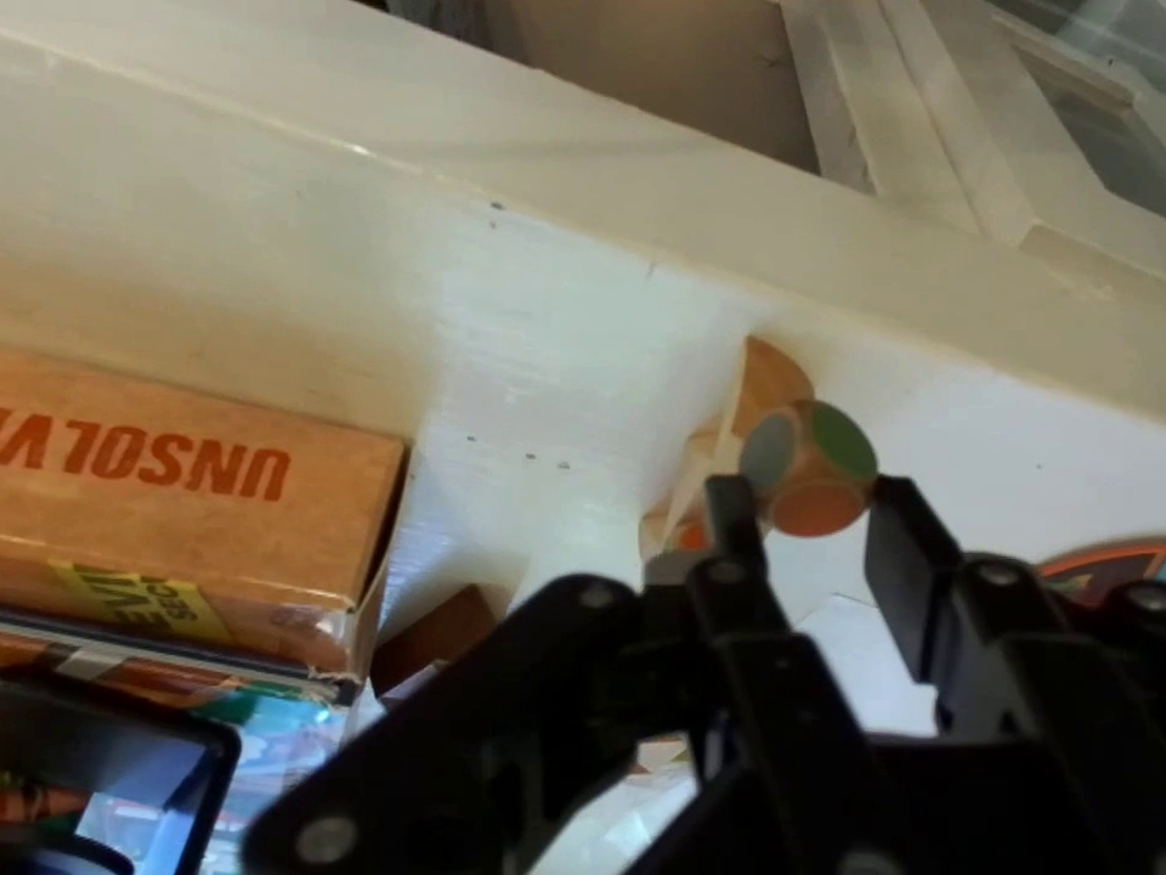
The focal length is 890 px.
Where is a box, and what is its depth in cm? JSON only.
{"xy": [84, 494], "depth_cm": 18.7}
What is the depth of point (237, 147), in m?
0.172
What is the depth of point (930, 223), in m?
0.248
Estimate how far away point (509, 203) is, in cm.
18.0
